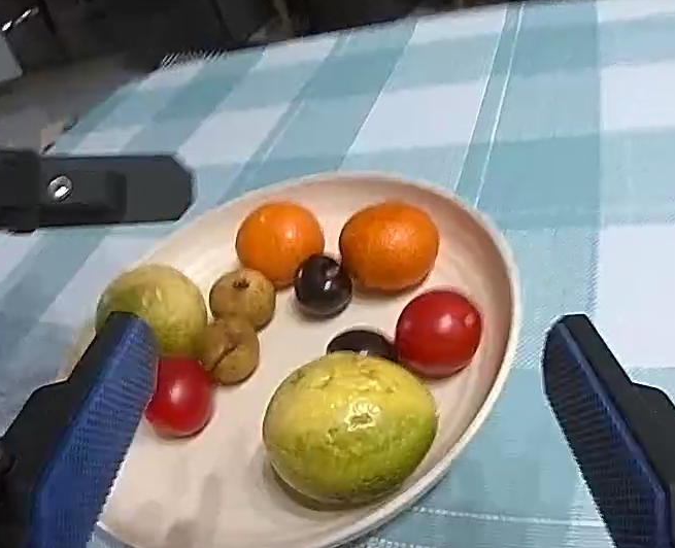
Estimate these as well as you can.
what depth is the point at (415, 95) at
0.410 metres

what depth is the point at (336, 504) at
0.205 metres

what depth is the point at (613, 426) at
0.085 metres

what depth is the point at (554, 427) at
0.205 metres

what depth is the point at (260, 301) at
0.271 metres

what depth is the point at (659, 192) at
0.267 metres

